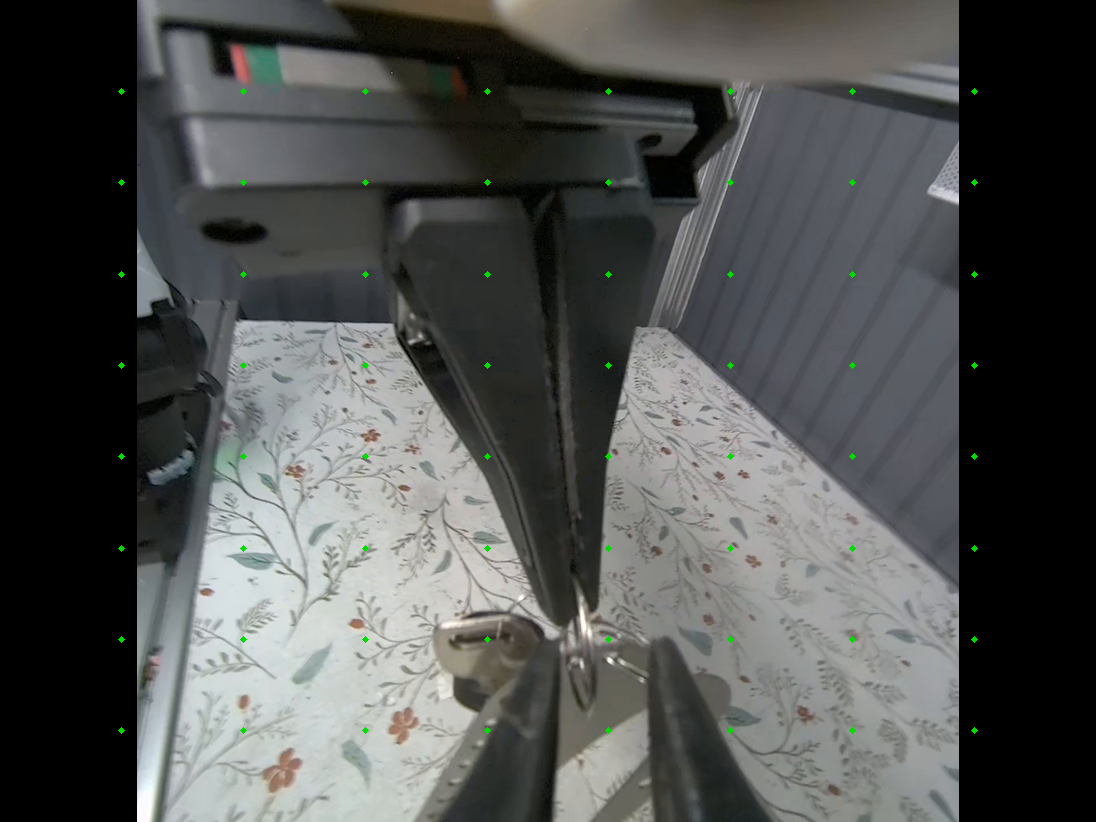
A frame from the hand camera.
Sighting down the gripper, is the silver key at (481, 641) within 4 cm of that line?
Yes
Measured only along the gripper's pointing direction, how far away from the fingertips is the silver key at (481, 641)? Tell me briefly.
The silver key at (481, 641) is 1 cm ahead.
